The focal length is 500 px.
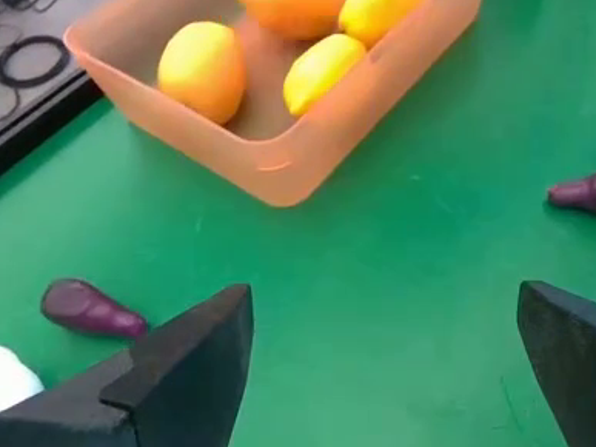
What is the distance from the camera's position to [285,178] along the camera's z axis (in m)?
0.275

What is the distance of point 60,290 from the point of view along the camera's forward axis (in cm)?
26.6

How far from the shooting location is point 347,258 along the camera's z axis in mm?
275

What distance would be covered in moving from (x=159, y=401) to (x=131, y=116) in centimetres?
31.6

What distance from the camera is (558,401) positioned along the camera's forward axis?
0.287 ft

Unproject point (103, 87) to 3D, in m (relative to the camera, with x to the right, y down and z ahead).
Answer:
(-0.123, -0.087, 0.328)

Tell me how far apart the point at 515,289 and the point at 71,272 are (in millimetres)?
248

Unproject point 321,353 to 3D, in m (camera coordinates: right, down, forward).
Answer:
(0.012, 0.064, 0.246)

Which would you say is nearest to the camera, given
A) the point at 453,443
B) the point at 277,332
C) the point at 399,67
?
the point at 453,443

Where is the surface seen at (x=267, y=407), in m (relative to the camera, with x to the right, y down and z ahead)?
(-0.014, 0.086, 0.235)

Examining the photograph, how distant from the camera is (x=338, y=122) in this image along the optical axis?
0.284m

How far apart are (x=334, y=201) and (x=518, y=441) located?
0.521ft

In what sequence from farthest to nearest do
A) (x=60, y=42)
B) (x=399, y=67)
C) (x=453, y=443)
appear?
(x=60, y=42)
(x=399, y=67)
(x=453, y=443)

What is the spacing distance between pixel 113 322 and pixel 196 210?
0.275ft

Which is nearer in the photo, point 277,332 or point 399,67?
point 277,332

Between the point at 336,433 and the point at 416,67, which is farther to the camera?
the point at 416,67

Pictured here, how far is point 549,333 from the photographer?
90 mm

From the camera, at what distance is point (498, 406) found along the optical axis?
0.218 meters

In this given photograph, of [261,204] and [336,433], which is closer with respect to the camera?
[336,433]

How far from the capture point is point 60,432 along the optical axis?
0.159 ft

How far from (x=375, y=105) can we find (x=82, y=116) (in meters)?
0.220

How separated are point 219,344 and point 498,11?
387 mm

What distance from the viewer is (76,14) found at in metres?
2.084
